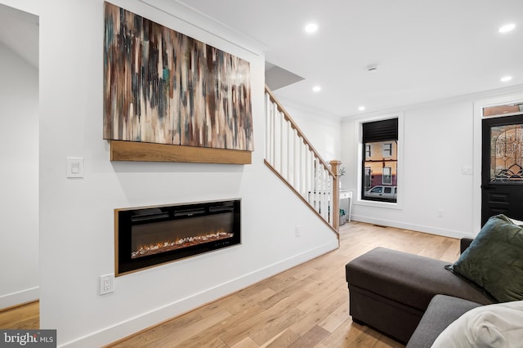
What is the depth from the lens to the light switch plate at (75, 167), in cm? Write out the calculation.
Opposite edges: (74, 156), (74, 178)
Real size across the view: about 13.9 cm
Apparent size = 178 - 156 = 22 px
Focal length: about 230 px
Distance from the camera = focal length * real size / apparent size = 230 * 13.9 / 22 = 145.3 cm
